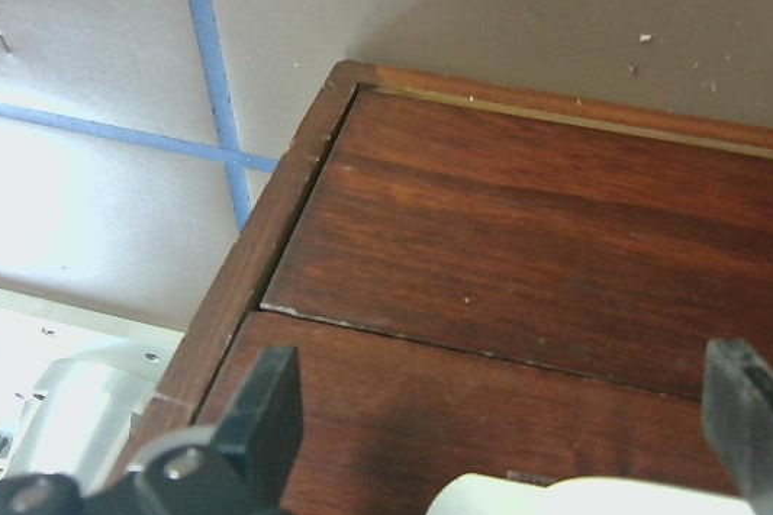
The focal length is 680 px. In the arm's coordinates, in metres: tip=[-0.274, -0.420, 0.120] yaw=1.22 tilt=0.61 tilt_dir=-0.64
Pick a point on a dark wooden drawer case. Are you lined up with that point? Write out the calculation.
Dark wooden drawer case: at (502, 272)
Spot straight below the gripper: (557, 52)
Offset right in the image ≈ -0.005 m
Offset up in the image ≈ -0.015 m
Image right, in the arm's axes = (cos(yaw), sin(yaw)) = (cos(1.22), sin(1.22)) = (0.344, 0.939)
Image up, in the arm's axes = (-sin(yaw), cos(yaw)) = (-0.939, 0.344)
Move = offset right × image right + offset up × image up = -0.005 × (0.344, 0.939) + (-0.015) × (-0.939, 0.344) = (0.012, -0.010) m
New position = tip + move = (-0.274, -0.420) + (0.012, -0.010) = (-0.262, -0.430) m
Length of the move = √(0.012² + (-0.010)²) = 0.016 m
Lined up (within 0.02 m)? 0.016 < 0.02, so yes
